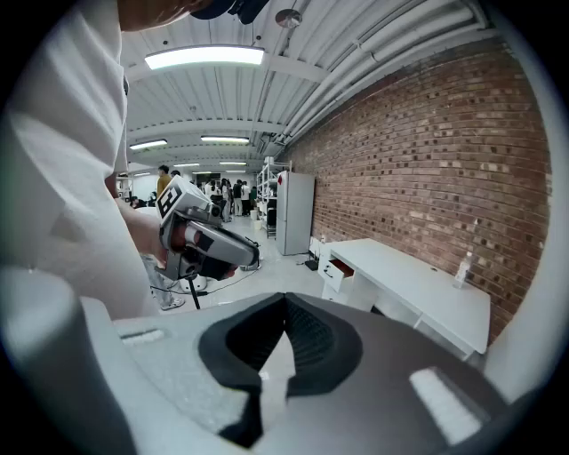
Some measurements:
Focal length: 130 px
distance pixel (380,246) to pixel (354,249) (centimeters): 30.4
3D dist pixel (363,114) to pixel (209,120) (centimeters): 325.2
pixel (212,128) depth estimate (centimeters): 255.8
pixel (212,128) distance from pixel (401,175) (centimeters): 370.1
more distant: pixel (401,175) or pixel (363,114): pixel (363,114)
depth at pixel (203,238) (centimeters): 14.9
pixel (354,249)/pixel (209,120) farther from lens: pixel (209,120)
